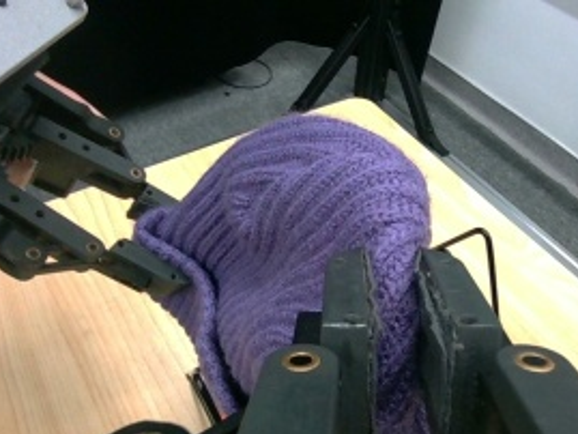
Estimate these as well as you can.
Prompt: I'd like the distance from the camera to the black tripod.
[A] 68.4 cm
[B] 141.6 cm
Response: B

